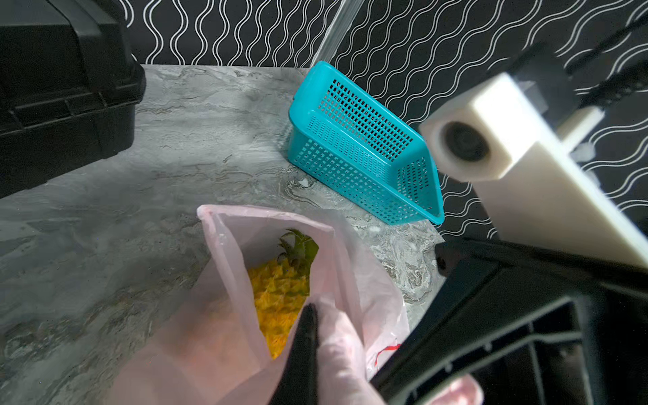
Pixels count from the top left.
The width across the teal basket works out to 351 millimetres.
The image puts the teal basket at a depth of 604 millimetres.
